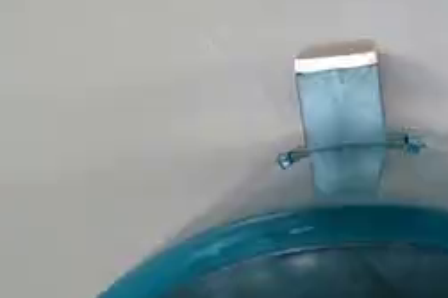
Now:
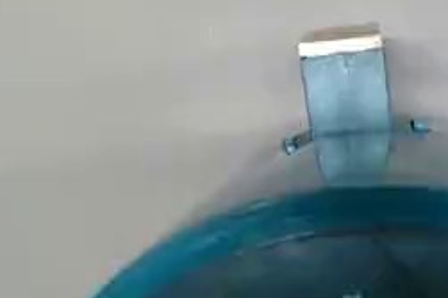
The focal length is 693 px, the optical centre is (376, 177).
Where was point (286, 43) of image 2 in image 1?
[283, 58]
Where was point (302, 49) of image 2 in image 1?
[298, 64]
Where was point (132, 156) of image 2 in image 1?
[132, 166]
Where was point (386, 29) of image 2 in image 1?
[381, 45]
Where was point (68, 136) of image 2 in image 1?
[69, 146]
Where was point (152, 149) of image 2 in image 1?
[151, 159]
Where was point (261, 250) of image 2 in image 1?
[250, 266]
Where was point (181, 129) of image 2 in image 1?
[180, 140]
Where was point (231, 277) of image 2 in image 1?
[220, 292]
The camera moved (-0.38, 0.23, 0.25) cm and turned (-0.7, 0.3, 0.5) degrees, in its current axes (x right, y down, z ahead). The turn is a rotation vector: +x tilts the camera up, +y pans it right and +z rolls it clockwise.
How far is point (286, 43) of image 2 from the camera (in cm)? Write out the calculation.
Same point in image 1: (283, 58)
Lens distortion: small
Without the rotation = (283, 58) rotated by (0.7, -0.3, -0.5) degrees = (278, 50)
Disparity in x = 278 - 286 = -8 px, too small to triangulate
Depth ≈ 42.2 cm
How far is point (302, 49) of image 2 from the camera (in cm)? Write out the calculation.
Same point in image 1: (298, 64)
Lens distortion: small
Without the rotation = (298, 64) rotated by (0.7, -0.3, -0.5) degrees = (293, 56)
Disparity in x = 293 - 302 = -9 px, too small to triangulate
Depth ≈ 28.5 cm
